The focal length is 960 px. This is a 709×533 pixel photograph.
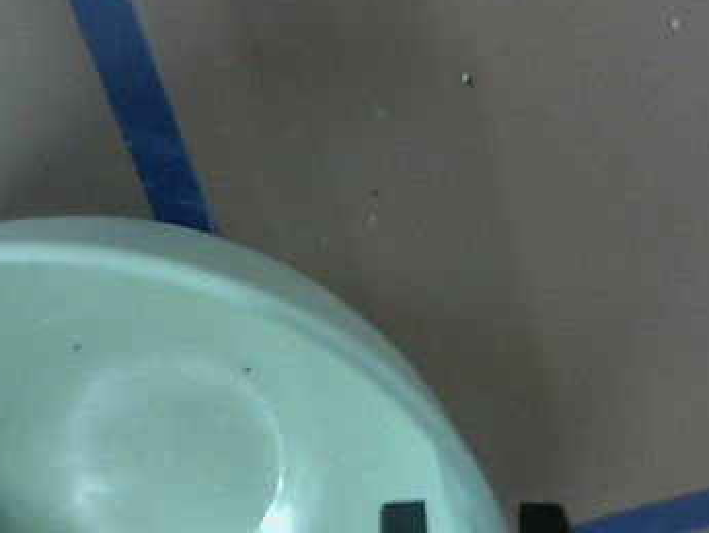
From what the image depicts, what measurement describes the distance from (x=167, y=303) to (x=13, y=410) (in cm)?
3.9

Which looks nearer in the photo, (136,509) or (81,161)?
(81,161)

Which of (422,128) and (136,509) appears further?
(136,509)

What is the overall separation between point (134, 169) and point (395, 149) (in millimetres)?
48

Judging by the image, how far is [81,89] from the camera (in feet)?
0.563

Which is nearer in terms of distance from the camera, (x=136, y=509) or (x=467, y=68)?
(x=467, y=68)

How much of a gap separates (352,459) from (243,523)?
0.105 feet

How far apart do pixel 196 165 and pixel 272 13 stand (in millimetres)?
31

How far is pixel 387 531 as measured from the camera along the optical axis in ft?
0.458

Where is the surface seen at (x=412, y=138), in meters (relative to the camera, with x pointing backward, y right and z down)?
(-0.175, 0.011, -0.024)

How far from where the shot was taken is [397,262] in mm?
184

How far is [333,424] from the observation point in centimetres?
18.9

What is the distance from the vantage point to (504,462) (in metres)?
0.201

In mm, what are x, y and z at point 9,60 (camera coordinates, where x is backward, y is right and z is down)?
(-170, -61, -36)

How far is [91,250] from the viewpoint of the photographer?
0.501 feet

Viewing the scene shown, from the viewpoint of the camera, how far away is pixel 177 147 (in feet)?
0.577

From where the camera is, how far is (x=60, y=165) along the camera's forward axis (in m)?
0.177

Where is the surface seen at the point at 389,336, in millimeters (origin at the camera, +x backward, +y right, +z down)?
(-190, 7, 14)

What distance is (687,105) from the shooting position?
6.82 inches

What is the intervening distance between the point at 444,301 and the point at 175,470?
66mm

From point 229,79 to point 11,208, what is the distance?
0.048m
